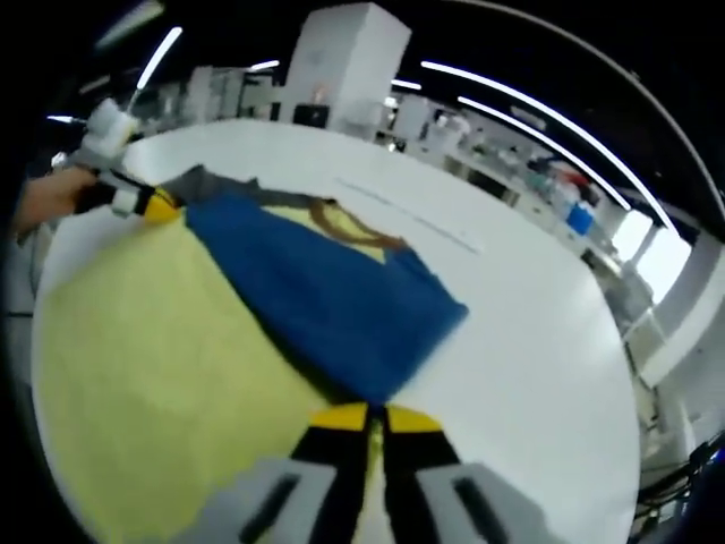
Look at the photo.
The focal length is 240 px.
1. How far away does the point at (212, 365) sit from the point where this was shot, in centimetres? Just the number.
12.2
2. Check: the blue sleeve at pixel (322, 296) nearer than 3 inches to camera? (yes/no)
no
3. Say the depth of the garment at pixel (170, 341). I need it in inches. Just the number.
4.7
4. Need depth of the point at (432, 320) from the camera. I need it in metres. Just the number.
0.195
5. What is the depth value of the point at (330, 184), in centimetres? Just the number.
39.3
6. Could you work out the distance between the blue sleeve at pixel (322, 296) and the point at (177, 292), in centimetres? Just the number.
12.7
